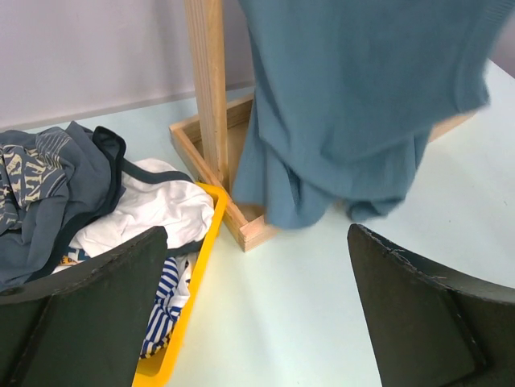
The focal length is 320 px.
(1) can u tell if the yellow basket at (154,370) is left or right of gripper
Format: JSON
Solution: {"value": "left"}
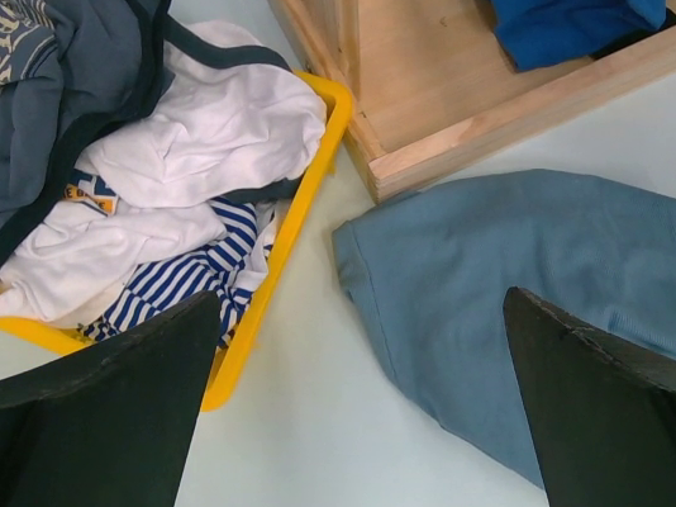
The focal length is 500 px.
(2) can u tell if the yellow basket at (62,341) is left or right of gripper
Format: JSON
Solution: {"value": "left"}
